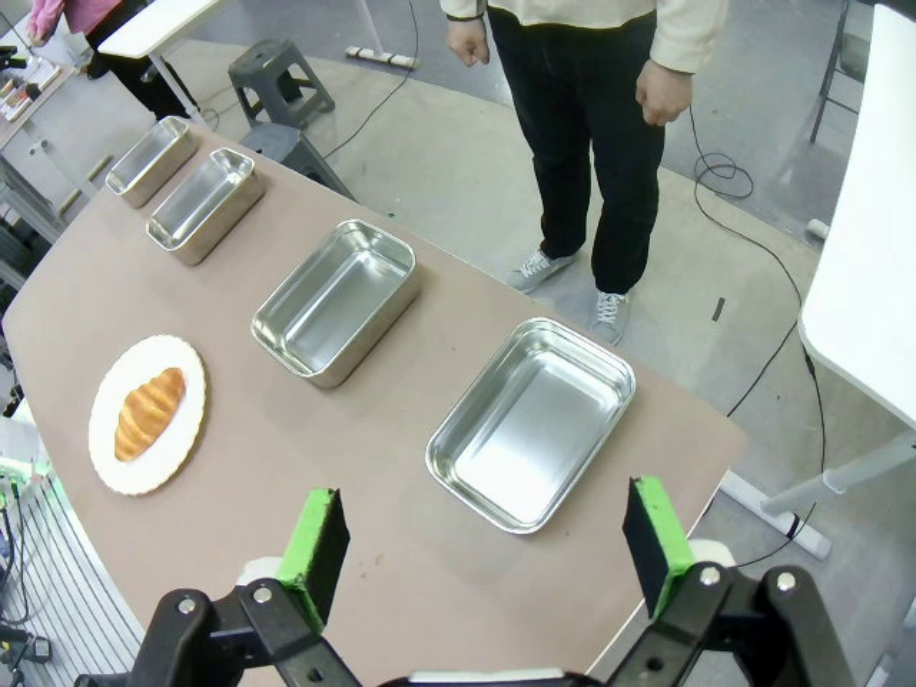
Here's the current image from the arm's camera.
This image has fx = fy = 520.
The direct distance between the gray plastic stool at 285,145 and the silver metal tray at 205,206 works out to 873 mm.
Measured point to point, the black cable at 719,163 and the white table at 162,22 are 2087 mm apart.
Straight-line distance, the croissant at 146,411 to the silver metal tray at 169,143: 518 mm.
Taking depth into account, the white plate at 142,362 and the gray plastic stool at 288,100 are 2057 mm apart.
